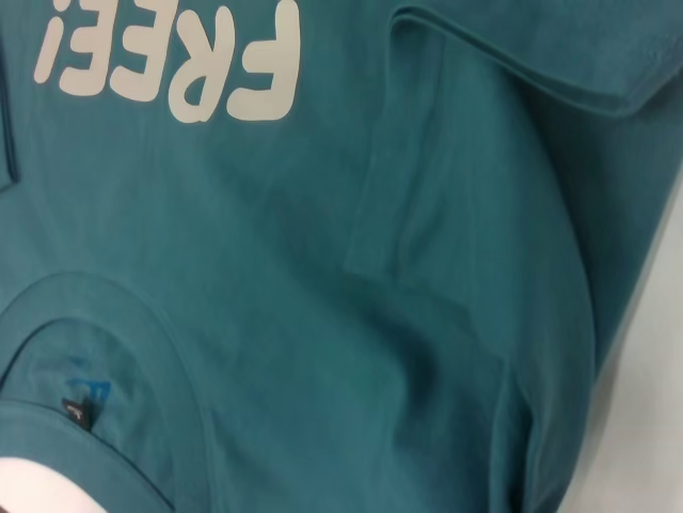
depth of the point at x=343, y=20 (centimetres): 25
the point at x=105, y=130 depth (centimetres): 32
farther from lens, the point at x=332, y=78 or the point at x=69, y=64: point at x=69, y=64
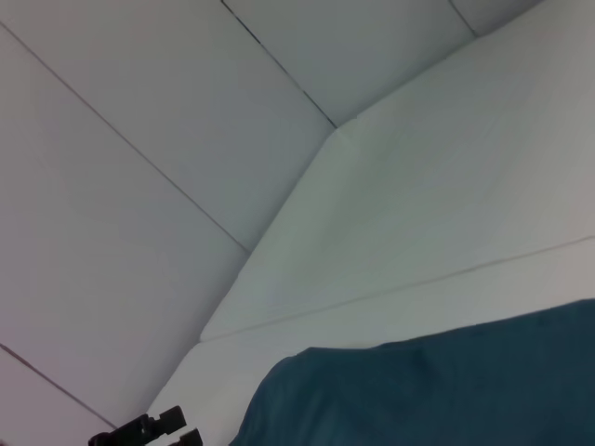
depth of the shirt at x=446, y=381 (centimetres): 43
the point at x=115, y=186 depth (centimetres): 97
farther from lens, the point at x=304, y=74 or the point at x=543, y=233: point at x=304, y=74
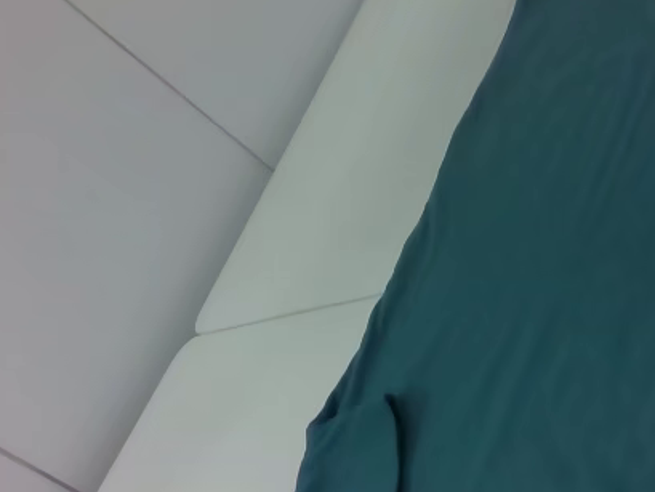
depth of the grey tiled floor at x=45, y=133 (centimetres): 94
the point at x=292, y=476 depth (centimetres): 62
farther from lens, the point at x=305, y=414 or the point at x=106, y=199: point at x=106, y=199
